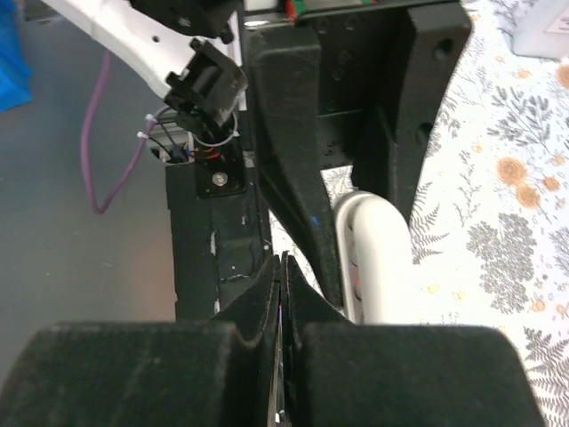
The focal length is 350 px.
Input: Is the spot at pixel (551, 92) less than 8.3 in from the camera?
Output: nope
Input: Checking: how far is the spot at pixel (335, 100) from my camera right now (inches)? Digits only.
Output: 5.9
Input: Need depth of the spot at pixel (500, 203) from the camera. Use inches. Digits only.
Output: 18.3
